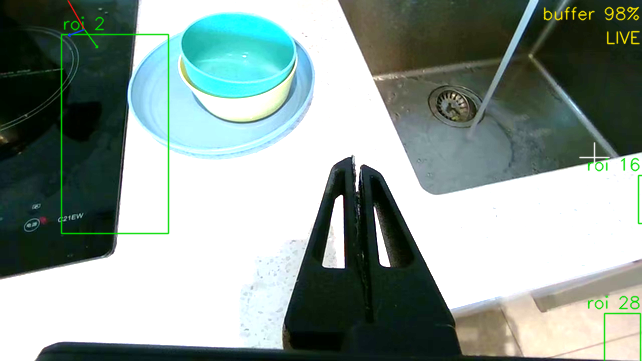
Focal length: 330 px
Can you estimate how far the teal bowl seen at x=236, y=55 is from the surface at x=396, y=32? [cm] 39
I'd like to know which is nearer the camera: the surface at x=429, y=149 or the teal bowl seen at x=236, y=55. teal bowl seen at x=236, y=55
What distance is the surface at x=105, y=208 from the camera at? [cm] 30
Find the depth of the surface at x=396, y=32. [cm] 64
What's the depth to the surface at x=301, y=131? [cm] 35
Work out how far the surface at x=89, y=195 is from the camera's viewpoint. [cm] 30
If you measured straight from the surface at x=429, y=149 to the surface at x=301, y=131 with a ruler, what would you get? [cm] 37
